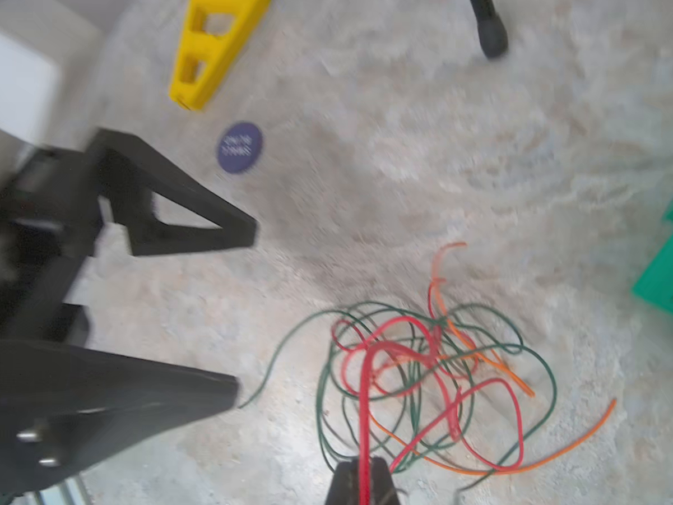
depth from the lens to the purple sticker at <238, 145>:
37.3 cm.
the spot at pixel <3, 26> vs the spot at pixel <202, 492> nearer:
The spot at pixel <3, 26>.
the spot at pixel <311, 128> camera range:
34.5 cm.
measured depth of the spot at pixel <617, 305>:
21.9 cm.
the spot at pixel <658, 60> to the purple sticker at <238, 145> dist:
33.6 cm.
